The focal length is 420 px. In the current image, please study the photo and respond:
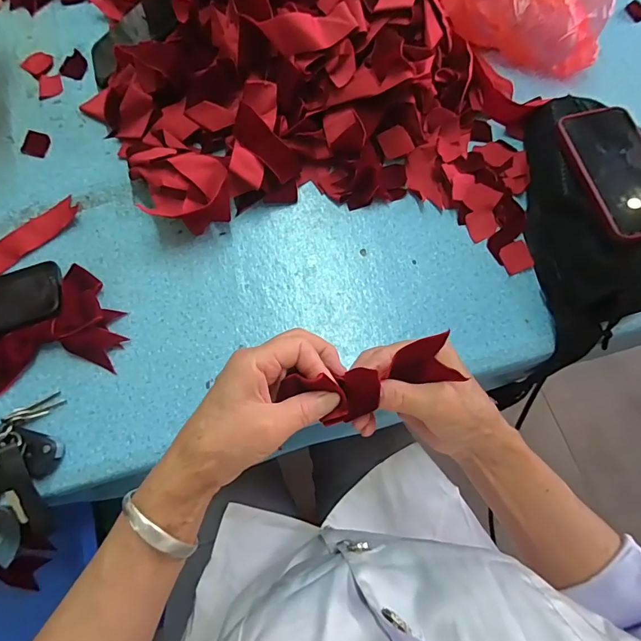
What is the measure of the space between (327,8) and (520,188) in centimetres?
30.6

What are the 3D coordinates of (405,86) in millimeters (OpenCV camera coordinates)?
(93, -263, 473)

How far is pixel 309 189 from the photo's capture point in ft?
1.674

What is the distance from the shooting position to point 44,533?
57.8 centimetres

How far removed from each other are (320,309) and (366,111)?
0.234m

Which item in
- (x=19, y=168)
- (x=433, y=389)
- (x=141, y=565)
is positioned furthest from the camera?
(x=19, y=168)

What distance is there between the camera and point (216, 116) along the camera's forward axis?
19.60 inches

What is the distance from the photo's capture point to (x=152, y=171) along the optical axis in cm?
44.7

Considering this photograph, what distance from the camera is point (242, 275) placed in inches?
18.87

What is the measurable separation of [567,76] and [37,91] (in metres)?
0.705

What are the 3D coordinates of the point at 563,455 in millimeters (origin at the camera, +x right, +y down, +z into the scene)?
(635, 354, 1165)

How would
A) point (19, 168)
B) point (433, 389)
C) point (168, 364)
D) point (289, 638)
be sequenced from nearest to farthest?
point (289, 638)
point (433, 389)
point (168, 364)
point (19, 168)

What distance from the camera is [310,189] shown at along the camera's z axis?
1.674 ft

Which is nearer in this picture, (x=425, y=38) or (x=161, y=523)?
(x=161, y=523)

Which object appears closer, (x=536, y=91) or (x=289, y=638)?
(x=289, y=638)

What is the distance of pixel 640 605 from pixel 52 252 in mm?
627

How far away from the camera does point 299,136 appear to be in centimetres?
49.2

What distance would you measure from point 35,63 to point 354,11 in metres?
0.430

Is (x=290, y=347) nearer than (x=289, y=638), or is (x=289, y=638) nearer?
(x=289, y=638)

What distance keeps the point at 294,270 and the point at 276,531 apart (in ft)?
1.001

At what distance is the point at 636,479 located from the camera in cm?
114.4

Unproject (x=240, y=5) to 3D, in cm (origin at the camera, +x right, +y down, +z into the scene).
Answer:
(-9.1, -34.8, 45.7)

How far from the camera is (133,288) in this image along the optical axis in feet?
1.538
